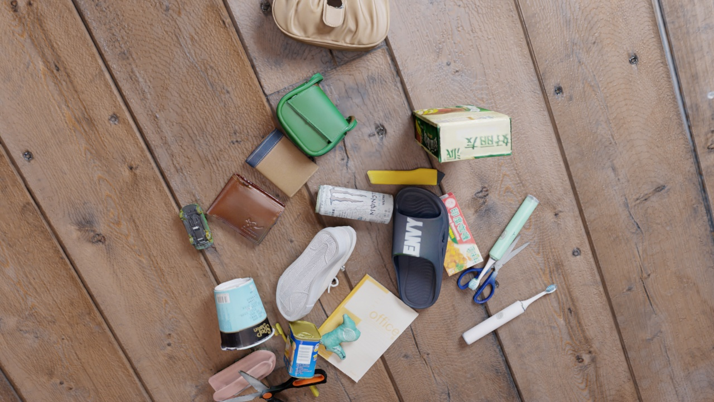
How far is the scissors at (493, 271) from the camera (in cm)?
105.8
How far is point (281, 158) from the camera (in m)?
0.96
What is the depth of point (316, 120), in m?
0.92
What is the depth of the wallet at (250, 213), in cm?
100.1
